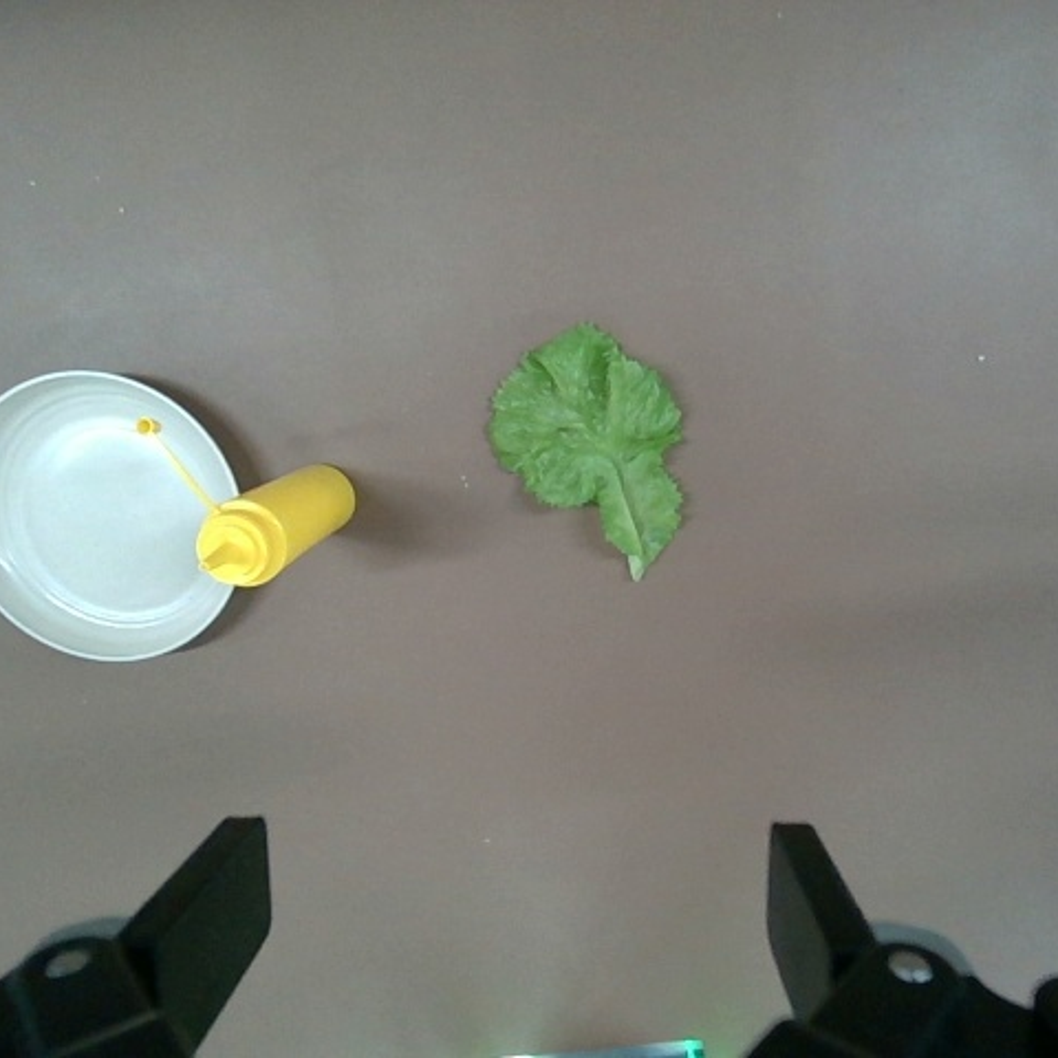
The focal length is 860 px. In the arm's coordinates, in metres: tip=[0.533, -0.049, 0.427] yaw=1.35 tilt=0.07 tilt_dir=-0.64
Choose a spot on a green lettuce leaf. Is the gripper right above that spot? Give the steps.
Green lettuce leaf: at (585, 424)
Where the gripper would land: (579, 506)
Gap right in the picture ≈ 0.005 m
Gap up in the picture ≈ 0.056 m
Picture right, in the arm's axes = (cos(yaw), sin(yaw)) = (cos(1.35), sin(1.35)) = (0.219, 0.976)
Picture up, in the arm's axes = (-sin(yaw), cos(yaw)) = (-0.976, 0.219)
Move = gap right · picture right + gap up · picture up = 0.005 · (0.219, 0.976) + 0.056 · (-0.976, 0.219) = (-0.054, 0.017) m
Target = tip + move = (0.533, -0.049) + (-0.054, 0.017) = (0.479, -0.032) m
Distance to move = √((-0.054)² + 0.017²) = 0.057 m
Lined up (within 0.02 m)? 0.057 ≥ 0.02, so no
